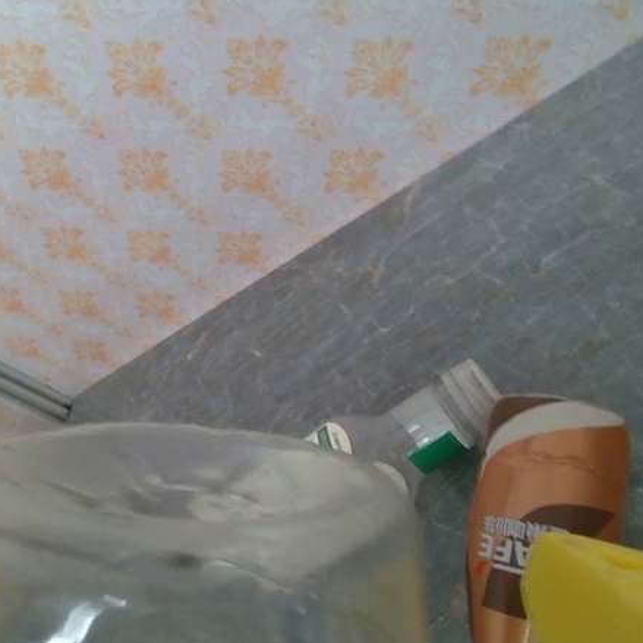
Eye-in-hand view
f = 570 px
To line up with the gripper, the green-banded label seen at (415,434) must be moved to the left in this image.
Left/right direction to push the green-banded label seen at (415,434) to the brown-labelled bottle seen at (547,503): right.
